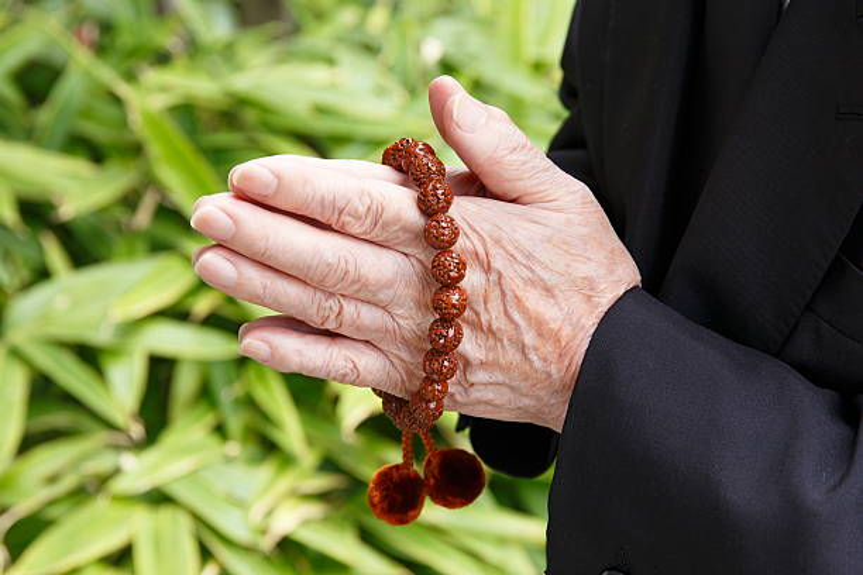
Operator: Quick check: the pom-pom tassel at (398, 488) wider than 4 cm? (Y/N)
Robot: N
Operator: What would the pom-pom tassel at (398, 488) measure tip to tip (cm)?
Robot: 4.0 cm
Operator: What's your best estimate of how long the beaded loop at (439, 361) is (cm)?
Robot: 14.4 cm
